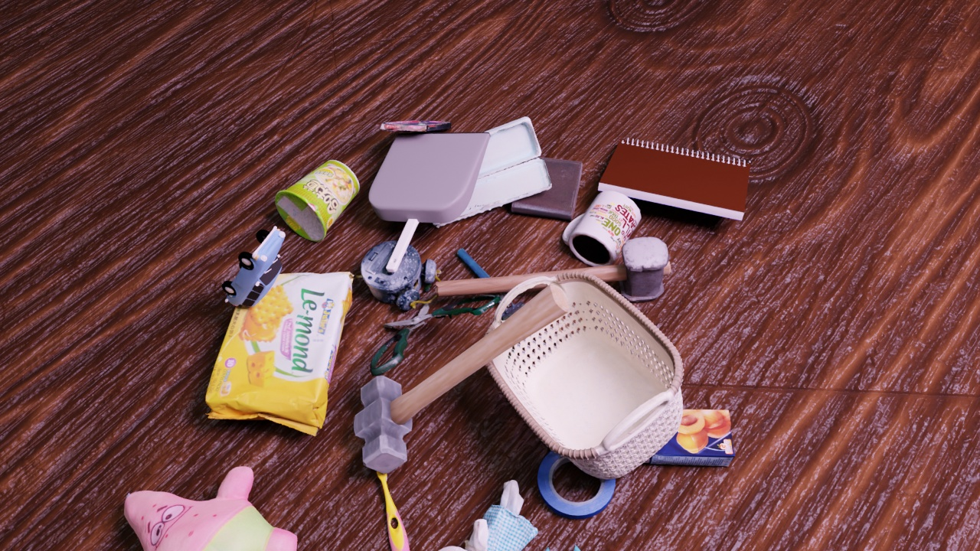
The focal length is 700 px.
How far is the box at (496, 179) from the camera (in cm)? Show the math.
Opposite edges: (433, 224), (551, 183)
Real size ≈ 19.7 cm
Apparent size = √((551 - 433)² + (224 - 183)²) = 125 px
Distance from the camera = focal length × real size / apparent size = 700 × 19.7 / 125 = 110.3 cm
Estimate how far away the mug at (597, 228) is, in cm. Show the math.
Opposite edges: (625, 195), (580, 260)
Real size ≈ 11.8 cm
Apparent size = √((625 - 580)² + (260 - 195)²) = 79 px
Distance from the camera = focal length × real size / apparent size = 700 × 11.8 / 79 = 104.6 cm
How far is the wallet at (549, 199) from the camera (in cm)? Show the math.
Opposite edges: (511, 203), (574, 212)
Real size ≈ 10.2 cm
Apparent size = √((574 - 511)² + (212 - 203)²) = 64 px
Distance from the camera = focal length × real size / apparent size = 700 × 10.2 / 64 = 111.6 cm
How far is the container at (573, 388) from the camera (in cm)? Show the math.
Opposite edges: (507, 292), (662, 447)
Real size ≈ 26.3 cm
Apparent size = √((662 - 507)² + (447 - 292)²) = 219 px
Distance from the camera = focal length × real size / apparent size = 700 × 26.3 / 219 = 84.1 cm
